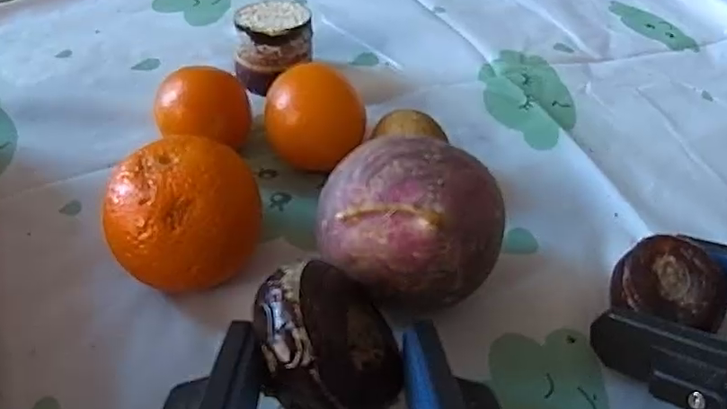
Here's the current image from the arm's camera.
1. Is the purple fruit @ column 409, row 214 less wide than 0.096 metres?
yes
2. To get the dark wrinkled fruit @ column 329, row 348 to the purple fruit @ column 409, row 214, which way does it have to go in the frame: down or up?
up
